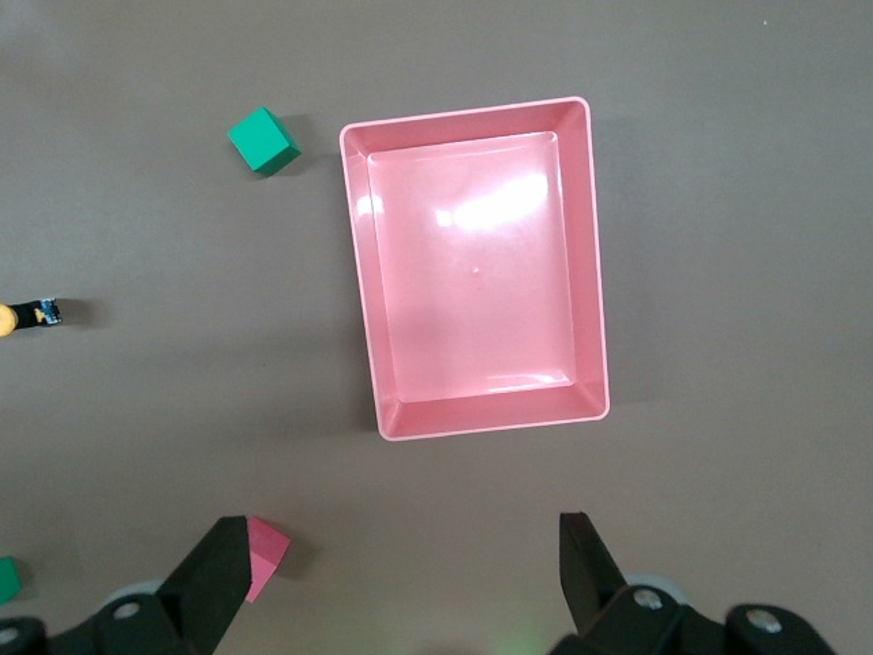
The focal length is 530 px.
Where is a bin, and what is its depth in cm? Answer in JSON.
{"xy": [375, 341], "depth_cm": 57.1}
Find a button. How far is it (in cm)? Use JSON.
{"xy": [26, 315], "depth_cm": 59.7}
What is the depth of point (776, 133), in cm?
58.7
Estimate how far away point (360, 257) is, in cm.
54.6
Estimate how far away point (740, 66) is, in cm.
57.7
